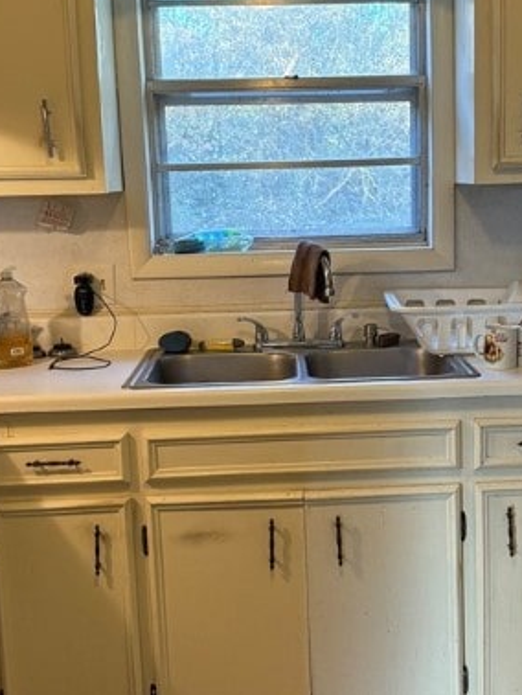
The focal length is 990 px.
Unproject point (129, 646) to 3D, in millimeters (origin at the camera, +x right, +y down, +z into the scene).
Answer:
(-314, 719, 2413)

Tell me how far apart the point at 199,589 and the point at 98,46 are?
1.38 metres

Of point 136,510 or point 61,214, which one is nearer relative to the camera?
point 136,510

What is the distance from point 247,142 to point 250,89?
0.50 feet

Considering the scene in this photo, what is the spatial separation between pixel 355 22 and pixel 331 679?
1.81 meters

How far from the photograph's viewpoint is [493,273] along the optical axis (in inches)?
113

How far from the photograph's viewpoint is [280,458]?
2.35 metres

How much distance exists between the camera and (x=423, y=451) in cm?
234

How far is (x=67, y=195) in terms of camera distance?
2733mm

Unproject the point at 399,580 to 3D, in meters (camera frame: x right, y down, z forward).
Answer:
(0.34, 0.56, 2.39)

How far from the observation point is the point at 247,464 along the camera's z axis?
2.35m

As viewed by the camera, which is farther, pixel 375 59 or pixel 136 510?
pixel 375 59

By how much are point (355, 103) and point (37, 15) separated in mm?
922

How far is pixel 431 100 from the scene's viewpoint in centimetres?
281

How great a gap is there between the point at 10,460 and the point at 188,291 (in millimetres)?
776

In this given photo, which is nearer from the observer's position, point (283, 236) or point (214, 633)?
point (214, 633)

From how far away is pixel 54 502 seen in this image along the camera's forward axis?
2.37 meters

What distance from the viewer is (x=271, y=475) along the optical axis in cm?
235

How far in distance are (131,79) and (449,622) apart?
1678 millimetres

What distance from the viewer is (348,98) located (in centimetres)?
290

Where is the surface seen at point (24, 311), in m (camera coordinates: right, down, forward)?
(-0.65, -0.10, 2.80)
